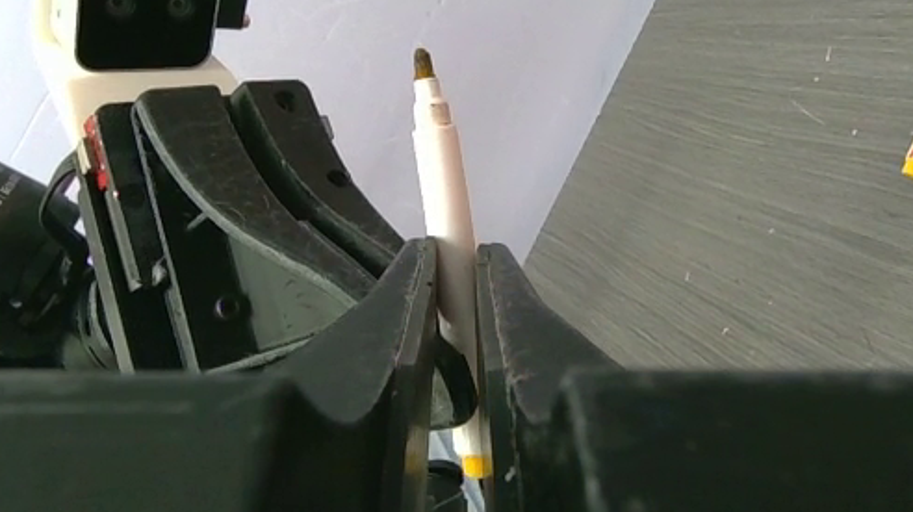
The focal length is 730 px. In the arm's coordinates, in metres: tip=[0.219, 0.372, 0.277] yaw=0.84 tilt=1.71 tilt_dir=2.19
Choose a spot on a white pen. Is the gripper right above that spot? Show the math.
White pen: pixel (437, 141)
Spot straight below the gripper: (456, 257)
Error right in the picture ≈ 0.015 m (measured in the arm's xy plane; from this camera angle, the point appears left of the landing spot)
Error up in the picture ≈ 0.011 m
Picture right, in the arm's axes = (cos(yaw), sin(yaw)) = (cos(0.84), sin(0.84)) = (0.667, 0.745)
Picture up, in the arm's axes = (-sin(yaw), cos(yaw)) = (-0.745, 0.667)
Move = error right * picture right + error up * picture up = 0.015 * (0.667, 0.745) + 0.011 * (-0.745, 0.667) = (0.002, 0.019) m
Target = tip + move = (0.219, 0.372) + (0.002, 0.019) = (0.221, 0.391) m
Distance to move = sqrt(0.002^2 + 0.019^2) = 0.019 m
Lined up (within 0.02 m)? 0.019 < 0.02, so yes
